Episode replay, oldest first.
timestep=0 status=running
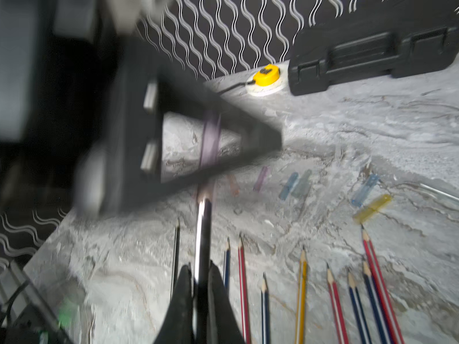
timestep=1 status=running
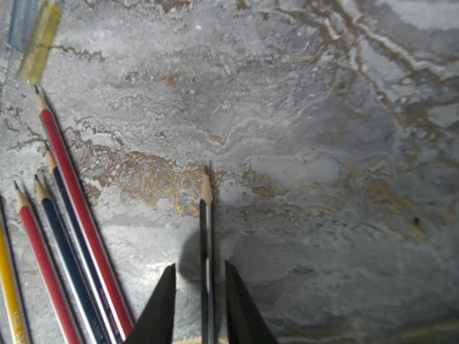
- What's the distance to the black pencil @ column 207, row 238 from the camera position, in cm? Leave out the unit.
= 10.0
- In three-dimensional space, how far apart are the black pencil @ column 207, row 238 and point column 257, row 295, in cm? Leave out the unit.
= 3.6
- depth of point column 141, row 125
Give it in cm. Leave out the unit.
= 10.3
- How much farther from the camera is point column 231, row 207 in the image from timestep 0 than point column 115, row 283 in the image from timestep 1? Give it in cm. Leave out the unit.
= 21.9
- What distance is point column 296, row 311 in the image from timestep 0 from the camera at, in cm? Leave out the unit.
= 21.6
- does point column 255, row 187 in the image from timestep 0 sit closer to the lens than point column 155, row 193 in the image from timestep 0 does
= no
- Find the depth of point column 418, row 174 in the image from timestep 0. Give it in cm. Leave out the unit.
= 26.9
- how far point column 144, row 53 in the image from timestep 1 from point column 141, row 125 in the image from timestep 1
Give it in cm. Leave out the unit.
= 3.8
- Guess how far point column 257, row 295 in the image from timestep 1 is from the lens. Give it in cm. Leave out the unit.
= 10.1
